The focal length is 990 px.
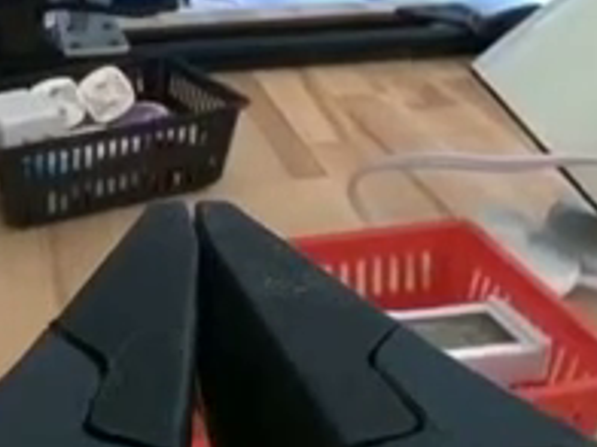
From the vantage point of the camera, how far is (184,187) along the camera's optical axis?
561mm

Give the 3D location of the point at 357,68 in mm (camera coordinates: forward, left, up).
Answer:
(784, -44, 122)

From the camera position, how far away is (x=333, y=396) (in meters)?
0.07

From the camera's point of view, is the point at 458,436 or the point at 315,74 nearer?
the point at 458,436

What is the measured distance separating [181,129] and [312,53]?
0.27m

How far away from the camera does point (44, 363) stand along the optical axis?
69 mm

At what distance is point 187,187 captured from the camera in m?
0.56

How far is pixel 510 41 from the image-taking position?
1.626ft

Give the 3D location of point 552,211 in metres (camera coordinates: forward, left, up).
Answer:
(0.540, -0.126, 0.008)

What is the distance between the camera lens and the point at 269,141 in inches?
25.34

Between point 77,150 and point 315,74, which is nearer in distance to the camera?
point 77,150

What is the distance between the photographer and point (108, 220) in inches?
21.08

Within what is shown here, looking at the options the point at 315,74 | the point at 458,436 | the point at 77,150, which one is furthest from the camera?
the point at 315,74

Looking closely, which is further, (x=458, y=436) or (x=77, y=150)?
(x=77, y=150)

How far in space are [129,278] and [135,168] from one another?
1.509ft

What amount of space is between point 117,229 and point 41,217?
1.63 inches

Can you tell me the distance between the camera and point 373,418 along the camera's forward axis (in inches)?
2.61

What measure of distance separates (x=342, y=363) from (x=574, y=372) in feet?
0.99

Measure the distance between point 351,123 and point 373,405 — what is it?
2.014 ft

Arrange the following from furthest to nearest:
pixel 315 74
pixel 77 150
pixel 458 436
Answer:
pixel 315 74
pixel 77 150
pixel 458 436

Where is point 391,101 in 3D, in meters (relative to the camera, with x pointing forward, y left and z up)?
(0.722, -0.063, 0.088)

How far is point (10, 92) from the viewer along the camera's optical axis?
1.802 ft

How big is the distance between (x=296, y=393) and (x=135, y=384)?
0.01m
